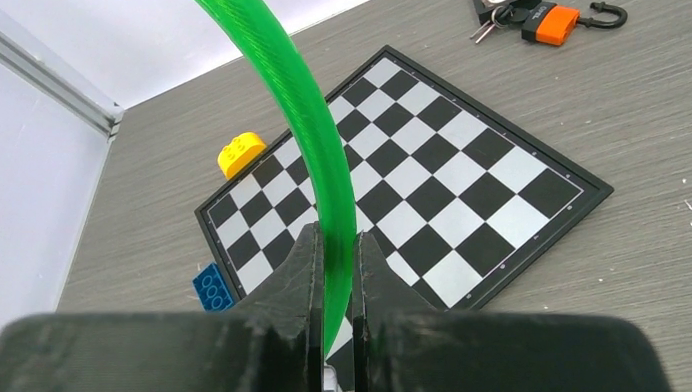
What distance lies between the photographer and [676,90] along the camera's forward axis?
14.44 inches

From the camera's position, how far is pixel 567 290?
1.073 feet

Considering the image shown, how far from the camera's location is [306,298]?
3.56 inches

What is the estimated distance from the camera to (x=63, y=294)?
23.59 inches

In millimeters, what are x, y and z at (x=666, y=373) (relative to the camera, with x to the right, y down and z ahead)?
(24, 13, 32)

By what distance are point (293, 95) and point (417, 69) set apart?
41.2 cm

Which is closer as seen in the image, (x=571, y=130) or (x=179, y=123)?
(x=571, y=130)

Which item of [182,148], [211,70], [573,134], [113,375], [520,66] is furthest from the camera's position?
[211,70]

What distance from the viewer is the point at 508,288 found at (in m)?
0.347

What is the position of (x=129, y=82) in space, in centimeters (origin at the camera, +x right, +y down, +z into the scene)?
(-39.0, -20.4, 77.7)

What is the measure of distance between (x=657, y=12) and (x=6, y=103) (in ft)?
2.905

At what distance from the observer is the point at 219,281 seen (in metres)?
0.459

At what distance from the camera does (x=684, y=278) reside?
0.978ft

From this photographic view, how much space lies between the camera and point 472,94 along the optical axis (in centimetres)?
46.1

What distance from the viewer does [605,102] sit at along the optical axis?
390 millimetres

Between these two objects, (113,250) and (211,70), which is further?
(211,70)

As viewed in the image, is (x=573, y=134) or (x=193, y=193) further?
(x=193, y=193)

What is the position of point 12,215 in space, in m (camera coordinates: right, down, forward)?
(-0.501, 0.029, 0.648)

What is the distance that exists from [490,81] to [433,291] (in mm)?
242

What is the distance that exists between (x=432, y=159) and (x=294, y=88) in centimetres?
32.6

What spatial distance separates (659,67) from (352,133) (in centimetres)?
29.7

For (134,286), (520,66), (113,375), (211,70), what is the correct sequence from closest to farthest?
(113,375)
(520,66)
(134,286)
(211,70)

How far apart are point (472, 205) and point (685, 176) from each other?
162 millimetres
